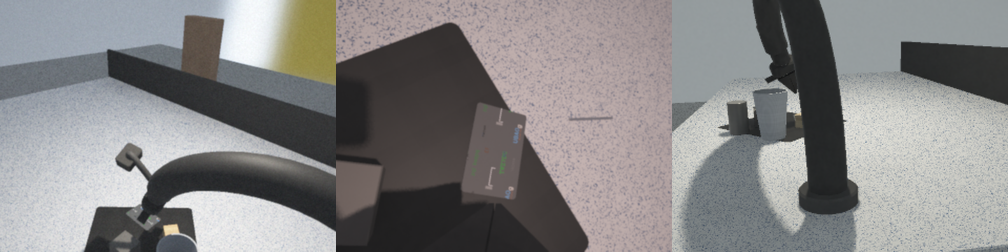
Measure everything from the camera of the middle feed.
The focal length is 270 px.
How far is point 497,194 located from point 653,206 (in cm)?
20.4

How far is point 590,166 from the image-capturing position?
30.2 centimetres

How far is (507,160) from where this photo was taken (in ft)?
0.87

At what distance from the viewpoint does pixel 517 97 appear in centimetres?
28.5

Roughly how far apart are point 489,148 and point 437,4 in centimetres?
15.3

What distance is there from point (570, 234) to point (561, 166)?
0.07 m

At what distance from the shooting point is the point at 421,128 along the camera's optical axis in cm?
24.2

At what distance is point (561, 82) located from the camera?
1.016 feet

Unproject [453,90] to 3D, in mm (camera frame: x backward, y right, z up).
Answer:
(-259, -48, 34)

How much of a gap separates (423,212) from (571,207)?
0.15m

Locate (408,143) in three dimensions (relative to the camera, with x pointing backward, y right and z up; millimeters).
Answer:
(-235, -82, -15)

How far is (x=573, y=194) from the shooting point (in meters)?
0.29

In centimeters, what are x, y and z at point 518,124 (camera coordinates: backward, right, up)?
(-27.7, 1.5, 0.2)

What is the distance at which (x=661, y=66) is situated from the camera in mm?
381

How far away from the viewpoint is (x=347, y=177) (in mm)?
172

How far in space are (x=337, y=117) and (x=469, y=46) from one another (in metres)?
0.13

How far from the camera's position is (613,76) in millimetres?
342
